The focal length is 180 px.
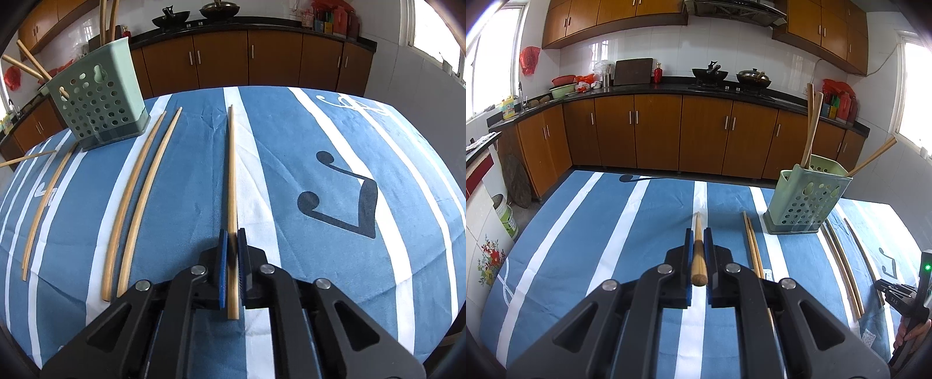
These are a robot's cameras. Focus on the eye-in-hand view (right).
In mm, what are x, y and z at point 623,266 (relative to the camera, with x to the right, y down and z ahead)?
(-106, 108, 222)

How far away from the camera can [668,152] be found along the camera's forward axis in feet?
4.725

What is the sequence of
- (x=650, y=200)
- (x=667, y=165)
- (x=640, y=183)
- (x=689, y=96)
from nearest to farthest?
1. (x=650, y=200)
2. (x=640, y=183)
3. (x=689, y=96)
4. (x=667, y=165)

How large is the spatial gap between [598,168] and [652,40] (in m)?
1.415

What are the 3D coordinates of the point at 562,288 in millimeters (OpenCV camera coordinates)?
(-190, 137, 165)

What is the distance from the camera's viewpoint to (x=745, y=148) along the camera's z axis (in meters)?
1.396

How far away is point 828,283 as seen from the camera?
0.209 m

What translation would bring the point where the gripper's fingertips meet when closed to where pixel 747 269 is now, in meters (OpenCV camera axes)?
(0.023, 0.002, -0.054)

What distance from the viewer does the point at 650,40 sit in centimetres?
128.7

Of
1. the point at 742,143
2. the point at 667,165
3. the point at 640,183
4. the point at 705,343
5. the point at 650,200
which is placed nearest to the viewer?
the point at 705,343

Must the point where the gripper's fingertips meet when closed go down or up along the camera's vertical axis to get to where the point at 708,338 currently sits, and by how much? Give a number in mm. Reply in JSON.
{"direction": "down", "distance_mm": 136}

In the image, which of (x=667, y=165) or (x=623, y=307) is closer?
(x=623, y=307)

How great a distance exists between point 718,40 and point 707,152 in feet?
3.849

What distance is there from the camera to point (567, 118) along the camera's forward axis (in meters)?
1.216

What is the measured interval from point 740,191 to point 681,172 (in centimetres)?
122.1

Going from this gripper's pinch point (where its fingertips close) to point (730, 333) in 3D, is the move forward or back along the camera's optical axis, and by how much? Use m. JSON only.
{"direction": "forward", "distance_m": 0.028}

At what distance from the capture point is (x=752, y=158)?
57.01 inches

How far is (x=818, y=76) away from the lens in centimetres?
137.5

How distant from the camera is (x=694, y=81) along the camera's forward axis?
1.529 m

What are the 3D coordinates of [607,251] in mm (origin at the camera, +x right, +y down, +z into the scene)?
(-138, 93, 236)

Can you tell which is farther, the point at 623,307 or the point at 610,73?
the point at 610,73

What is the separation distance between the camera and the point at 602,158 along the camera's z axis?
4.806ft

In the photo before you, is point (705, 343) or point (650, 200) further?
point (650, 200)

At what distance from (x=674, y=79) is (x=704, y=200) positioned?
1.632m

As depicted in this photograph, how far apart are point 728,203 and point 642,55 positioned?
72.57 inches

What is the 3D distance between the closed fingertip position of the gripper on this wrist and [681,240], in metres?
0.152

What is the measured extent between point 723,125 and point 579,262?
1.292m
